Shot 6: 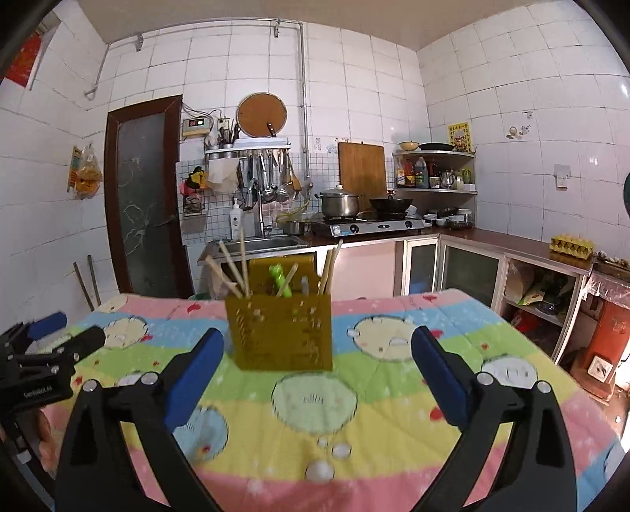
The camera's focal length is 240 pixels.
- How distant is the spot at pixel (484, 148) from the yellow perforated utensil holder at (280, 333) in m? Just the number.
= 2.16
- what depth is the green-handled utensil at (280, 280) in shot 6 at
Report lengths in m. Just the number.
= 0.38
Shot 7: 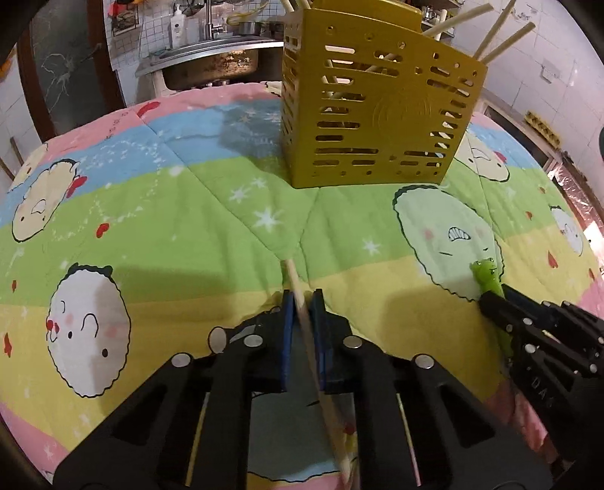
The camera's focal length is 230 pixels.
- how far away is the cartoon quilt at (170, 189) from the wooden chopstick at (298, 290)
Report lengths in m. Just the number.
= 0.13
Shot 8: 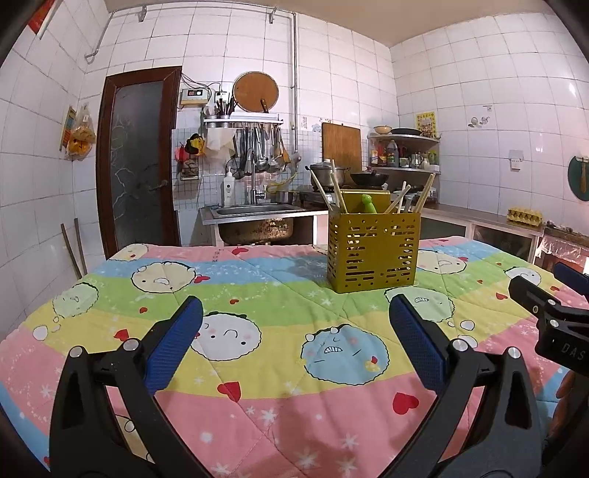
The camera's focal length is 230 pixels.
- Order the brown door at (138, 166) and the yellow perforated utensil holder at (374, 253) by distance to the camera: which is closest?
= yellow perforated utensil holder
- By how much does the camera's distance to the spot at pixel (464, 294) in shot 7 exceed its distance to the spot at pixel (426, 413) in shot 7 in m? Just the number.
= 0.09
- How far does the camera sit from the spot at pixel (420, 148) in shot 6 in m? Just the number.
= 1.82
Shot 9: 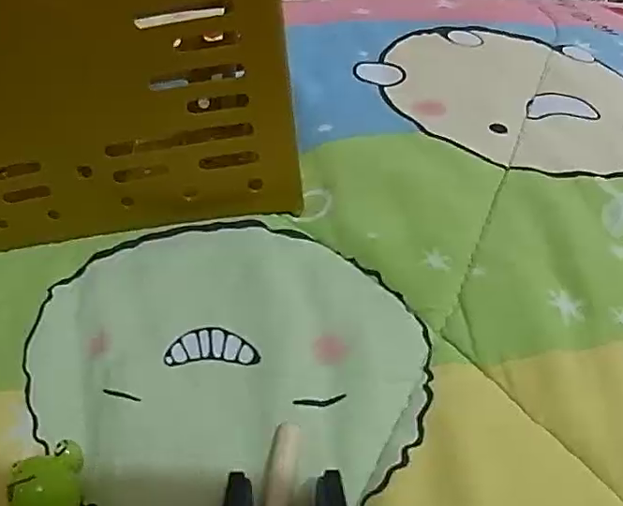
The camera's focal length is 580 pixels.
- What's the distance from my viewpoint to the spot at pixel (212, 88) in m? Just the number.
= 0.18
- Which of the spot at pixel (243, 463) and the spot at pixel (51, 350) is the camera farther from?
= spot at pixel (51, 350)
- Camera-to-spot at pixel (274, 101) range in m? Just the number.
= 0.18
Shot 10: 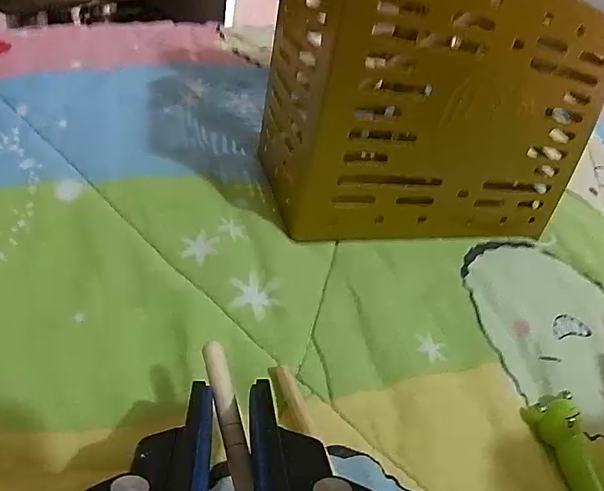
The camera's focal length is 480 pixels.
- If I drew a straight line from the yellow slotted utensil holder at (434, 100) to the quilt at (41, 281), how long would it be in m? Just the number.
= 0.17
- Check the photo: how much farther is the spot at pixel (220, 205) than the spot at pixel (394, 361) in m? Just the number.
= 0.04
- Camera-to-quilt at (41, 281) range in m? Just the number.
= 0.16
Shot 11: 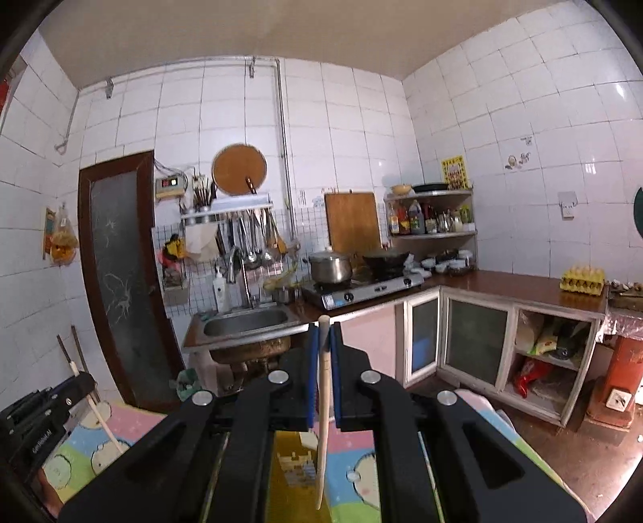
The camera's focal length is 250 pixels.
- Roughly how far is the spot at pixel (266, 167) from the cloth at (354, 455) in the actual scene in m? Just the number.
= 1.65
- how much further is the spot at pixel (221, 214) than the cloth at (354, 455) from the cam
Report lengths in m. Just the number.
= 1.08
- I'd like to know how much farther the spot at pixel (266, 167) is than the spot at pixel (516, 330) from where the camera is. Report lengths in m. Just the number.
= 0.57
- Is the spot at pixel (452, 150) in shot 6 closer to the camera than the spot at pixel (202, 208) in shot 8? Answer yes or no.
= no
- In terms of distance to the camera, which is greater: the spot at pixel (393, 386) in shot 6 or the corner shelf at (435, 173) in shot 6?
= corner shelf at (435, 173) in shot 6
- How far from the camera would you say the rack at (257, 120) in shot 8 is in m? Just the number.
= 1.54
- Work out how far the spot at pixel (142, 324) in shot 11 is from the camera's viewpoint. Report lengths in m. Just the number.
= 1.34
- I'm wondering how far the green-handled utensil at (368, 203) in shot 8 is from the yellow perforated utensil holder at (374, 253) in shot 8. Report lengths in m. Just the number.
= 0.10
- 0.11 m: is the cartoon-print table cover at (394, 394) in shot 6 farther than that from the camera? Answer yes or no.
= yes
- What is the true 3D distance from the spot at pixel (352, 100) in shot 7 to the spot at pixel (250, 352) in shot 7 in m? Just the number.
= 0.15
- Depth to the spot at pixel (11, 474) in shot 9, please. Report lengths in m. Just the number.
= 0.12
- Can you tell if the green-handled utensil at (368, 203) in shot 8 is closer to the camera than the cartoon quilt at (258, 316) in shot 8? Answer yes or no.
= no
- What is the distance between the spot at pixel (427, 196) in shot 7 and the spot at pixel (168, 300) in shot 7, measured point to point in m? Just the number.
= 0.21
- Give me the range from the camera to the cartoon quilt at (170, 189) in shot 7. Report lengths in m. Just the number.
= 0.16
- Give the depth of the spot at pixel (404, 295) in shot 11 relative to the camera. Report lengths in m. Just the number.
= 1.40
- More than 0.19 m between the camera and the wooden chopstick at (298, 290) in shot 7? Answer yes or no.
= no
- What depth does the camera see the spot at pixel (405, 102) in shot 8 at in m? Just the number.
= 2.07
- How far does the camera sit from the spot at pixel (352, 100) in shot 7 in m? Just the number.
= 0.13
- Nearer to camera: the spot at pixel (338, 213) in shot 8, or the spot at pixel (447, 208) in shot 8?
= spot at pixel (338, 213) in shot 8
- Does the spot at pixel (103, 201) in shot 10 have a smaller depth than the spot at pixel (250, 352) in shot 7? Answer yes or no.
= no
